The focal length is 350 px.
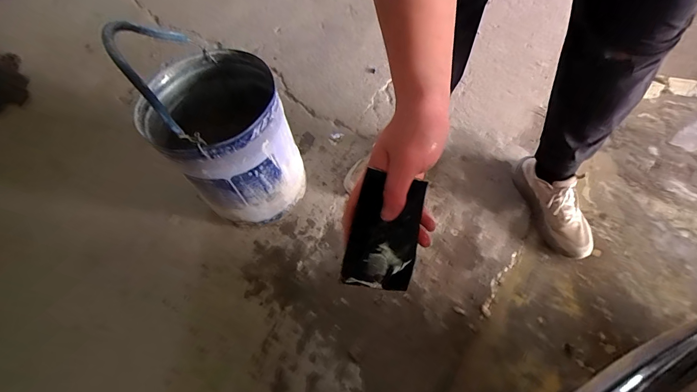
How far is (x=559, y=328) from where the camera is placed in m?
0.767

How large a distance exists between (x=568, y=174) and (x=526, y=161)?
129 mm

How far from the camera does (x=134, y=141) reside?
1.344 m

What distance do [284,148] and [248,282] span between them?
13.42 inches

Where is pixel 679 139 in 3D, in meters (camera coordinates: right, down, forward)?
(0.987, -0.168, 0.979)

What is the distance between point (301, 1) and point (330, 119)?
686 mm

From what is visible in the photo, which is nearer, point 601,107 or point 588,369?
point 601,107

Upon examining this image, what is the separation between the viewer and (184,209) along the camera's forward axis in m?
1.347

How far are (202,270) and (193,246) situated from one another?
67mm

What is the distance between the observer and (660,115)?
3.406 feet

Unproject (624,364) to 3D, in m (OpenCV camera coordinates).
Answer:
(0.411, 0.250, 0.502)

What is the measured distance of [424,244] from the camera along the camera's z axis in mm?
355

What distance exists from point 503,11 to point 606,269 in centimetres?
101.9

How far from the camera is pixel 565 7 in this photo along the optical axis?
1.238m

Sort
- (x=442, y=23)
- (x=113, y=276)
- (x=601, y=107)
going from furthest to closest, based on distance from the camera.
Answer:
1. (x=113, y=276)
2. (x=601, y=107)
3. (x=442, y=23)

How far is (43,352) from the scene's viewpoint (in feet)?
2.632

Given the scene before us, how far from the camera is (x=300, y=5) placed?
1432 millimetres

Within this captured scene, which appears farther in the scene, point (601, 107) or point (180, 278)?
point (180, 278)

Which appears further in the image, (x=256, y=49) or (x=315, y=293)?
(x=256, y=49)

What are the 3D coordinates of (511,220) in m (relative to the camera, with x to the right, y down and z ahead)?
(0.430, 0.063, 0.892)

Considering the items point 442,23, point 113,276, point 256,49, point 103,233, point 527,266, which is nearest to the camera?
point 442,23

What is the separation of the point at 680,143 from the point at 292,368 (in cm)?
122.9

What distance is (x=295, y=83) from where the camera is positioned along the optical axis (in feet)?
3.883
